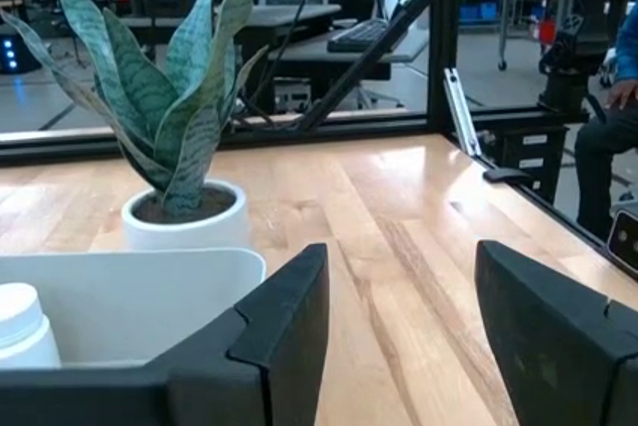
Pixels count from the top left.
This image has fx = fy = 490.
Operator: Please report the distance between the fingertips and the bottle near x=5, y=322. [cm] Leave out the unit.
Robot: 24.7
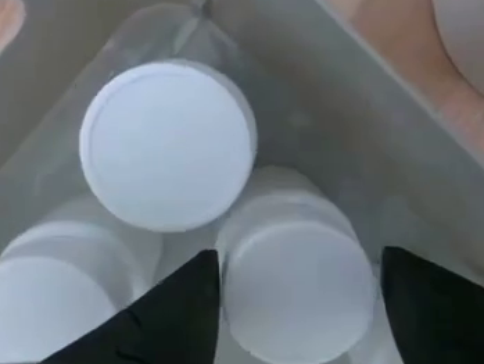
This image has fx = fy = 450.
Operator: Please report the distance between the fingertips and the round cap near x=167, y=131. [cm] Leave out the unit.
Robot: 4.5
